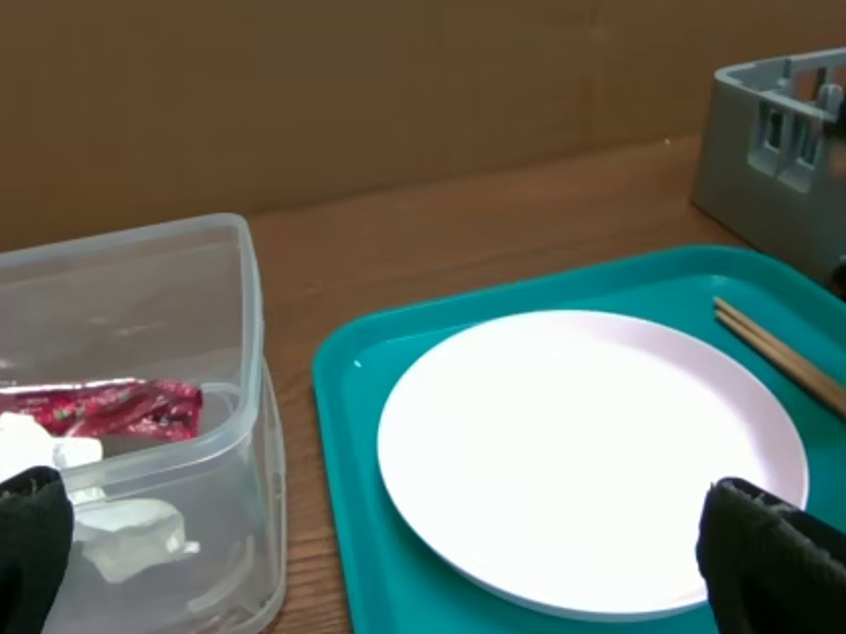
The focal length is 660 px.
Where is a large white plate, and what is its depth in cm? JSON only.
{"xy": [573, 418], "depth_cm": 33.1}
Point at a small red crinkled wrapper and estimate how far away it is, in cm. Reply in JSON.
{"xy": [124, 408], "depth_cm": 32.9}
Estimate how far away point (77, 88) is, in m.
0.530
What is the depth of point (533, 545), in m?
0.272
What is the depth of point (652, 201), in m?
0.539
